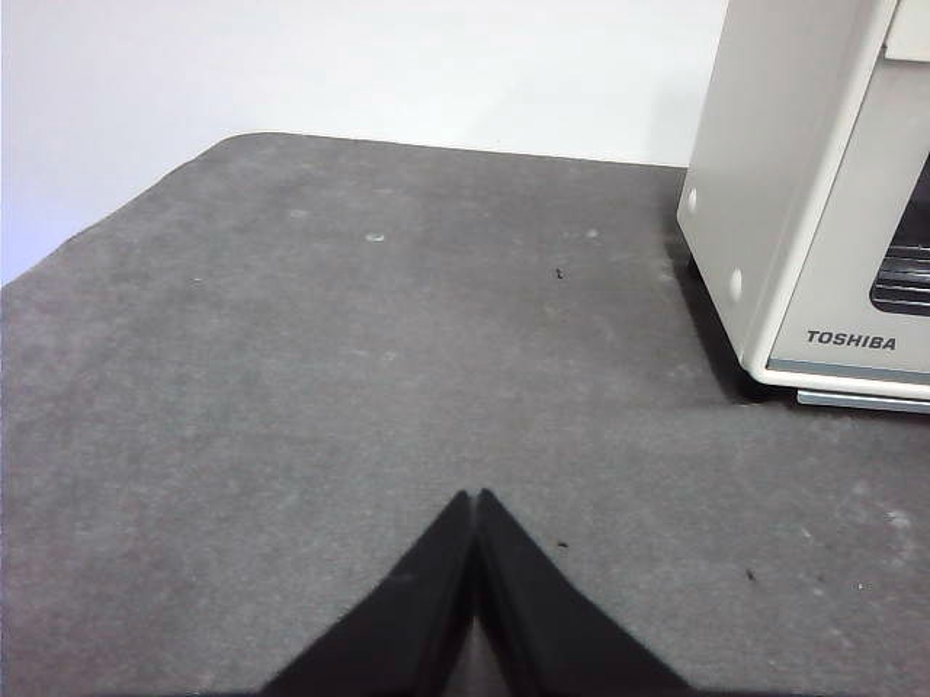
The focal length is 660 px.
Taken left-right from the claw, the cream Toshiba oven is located 13.8 centimetres to the right.
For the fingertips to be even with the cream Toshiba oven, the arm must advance 17.8 centimetres.
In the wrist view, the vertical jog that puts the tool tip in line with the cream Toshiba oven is 3.1 centimetres up.
